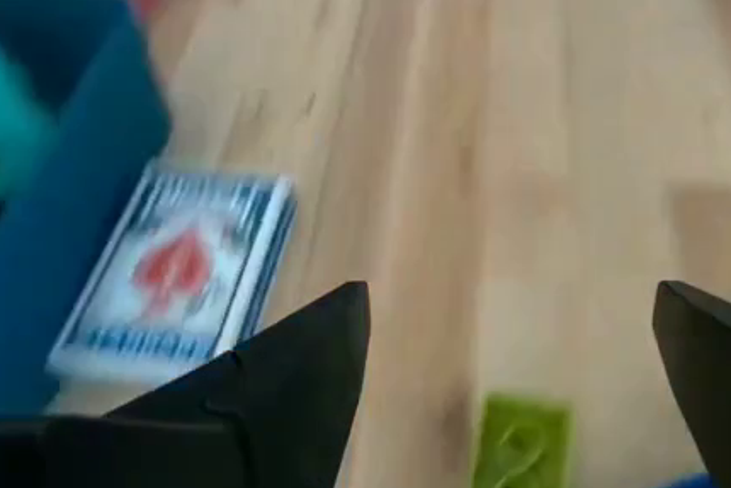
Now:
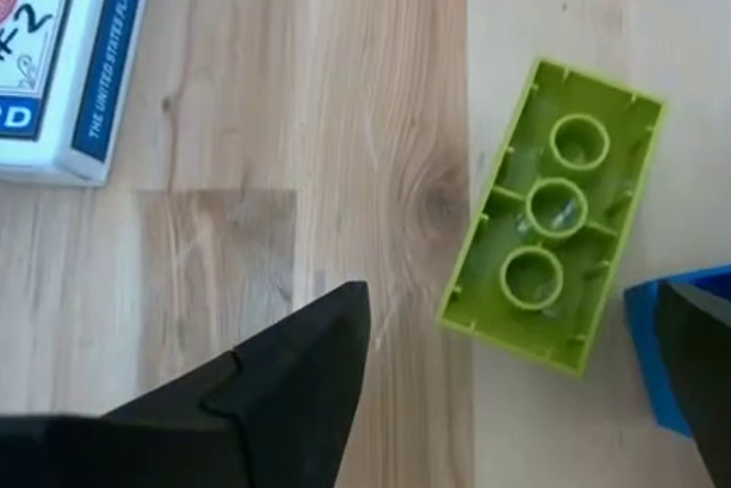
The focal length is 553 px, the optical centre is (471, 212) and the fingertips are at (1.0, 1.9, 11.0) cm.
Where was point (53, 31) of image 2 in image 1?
[227, 299]
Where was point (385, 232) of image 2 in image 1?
[418, 434]
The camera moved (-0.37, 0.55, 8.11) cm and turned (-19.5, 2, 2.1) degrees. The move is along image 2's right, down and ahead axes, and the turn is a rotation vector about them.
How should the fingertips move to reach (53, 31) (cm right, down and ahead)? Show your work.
Match in image 1: (227, 299)
Lens distortion: small
Without the rotation = (227, 299) rotated by (19.5, -2, -2.1) degrees = (203, 118)
Shift in x = 203 - 53 = 150 px
Pixels from centre = 203 - 471 = -268 px
Depth = (focal length * move right - pixels from centre * move ahead) / shift = (553 * (-0.37) - (-268) * 8.11) / 150 = (-204.61 - (-2173.48)) / 150 = 1968.87 / 150 = 13.1 cm
Right of the camera = (x - centre x) * depth / focal length = (53 - 471) * 13.1 / 553 = -9.9 cm
Down from the camera = (y - centre y) * depth / focal length = (31 - 212) * 13.1 / 553 = -4.3 cm
From the fingertips = (right, down, depth) - fingertips = (-9.9, -4.3, 13.1) - (1.0, 1.9, 11.0) = (-10.9, -6.2, 2.1) cm
Would closing now pinch that exact spot? no
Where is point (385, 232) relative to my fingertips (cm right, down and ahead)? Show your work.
Match in image 1: (418, 434)
Lens distortion: small
Without the rotation = (418, 434) rotated by (19.5, -2, -2.1) degrees = (407, 237)
Shift in x = 407 - 385 = 22 px
Pixels from centre = 407 - 471 = -64 px
Depth = (focal length * move right - pixels from centre * move ahead) / shift = (553 * (-0.37) - (-64) * 8.11) / 22 = (-204.61 - (-519.04)) / 22 = 314.43 / 22 = 14.3 cm
Right of the camera = (x - centre x) * depth / focal length = (385 - 471) * 14.3 / 553 = -2.2 cm
Down from the camera = (y - centre y) * depth / focal length = (232 - 212) * 14.3 / 553 = 0.5 cm
From the fingertips = (right, down, depth) - fingertips = (-2.2, 0.5, 14.3) - (1.0, 1.9, 11.0) = (-3.2, -1.4, 3.3) cm
Would closing now pinch that exact spot? no
